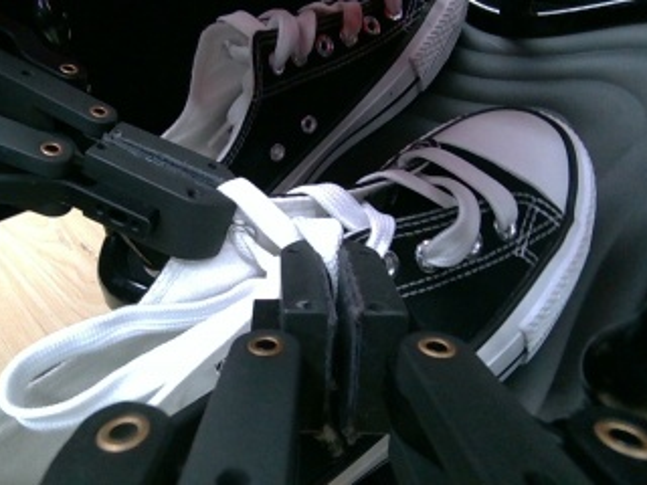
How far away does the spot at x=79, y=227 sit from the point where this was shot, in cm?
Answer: Maybe 45.7 cm.
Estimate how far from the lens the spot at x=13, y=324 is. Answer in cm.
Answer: Maybe 34.6 cm.
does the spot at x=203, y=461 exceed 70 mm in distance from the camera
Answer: No
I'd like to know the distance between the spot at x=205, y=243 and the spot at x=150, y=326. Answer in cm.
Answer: Around 2.4 cm.
